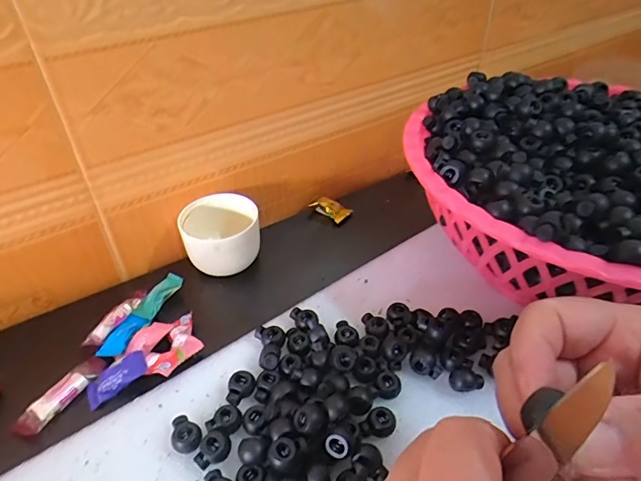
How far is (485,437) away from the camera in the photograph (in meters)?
0.156

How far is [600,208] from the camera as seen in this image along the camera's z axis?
278mm

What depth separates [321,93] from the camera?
0.452 metres

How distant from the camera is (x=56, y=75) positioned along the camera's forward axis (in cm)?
31.2

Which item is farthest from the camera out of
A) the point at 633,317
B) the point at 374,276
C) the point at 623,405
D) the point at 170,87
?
the point at 374,276

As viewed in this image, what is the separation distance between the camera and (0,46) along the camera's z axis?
286 mm

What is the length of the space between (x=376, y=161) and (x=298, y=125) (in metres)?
0.142

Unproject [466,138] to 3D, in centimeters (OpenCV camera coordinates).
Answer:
(11.1, -7.7, 35.3)

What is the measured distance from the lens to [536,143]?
13.32 inches

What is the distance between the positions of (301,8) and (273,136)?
0.372ft

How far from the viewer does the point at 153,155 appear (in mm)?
381

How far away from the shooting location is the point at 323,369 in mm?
315

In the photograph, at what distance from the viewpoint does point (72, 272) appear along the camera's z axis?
15.38 inches

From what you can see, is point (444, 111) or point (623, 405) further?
point (444, 111)

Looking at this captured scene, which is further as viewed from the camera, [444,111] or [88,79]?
[444,111]

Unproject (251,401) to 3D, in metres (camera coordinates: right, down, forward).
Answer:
(-0.046, 0.107, 0.308)

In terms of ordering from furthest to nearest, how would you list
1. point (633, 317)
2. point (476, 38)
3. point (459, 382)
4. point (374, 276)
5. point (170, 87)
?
point (476, 38)
point (374, 276)
point (170, 87)
point (459, 382)
point (633, 317)

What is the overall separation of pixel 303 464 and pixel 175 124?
0.272m

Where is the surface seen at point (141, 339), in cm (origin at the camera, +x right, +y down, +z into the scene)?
(-13.4, 7.4, 34.8)

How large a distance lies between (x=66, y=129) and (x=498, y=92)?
1.095 feet

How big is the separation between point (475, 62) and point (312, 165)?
258 millimetres

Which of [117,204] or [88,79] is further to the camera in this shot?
[117,204]

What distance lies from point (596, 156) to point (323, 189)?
0.883 ft
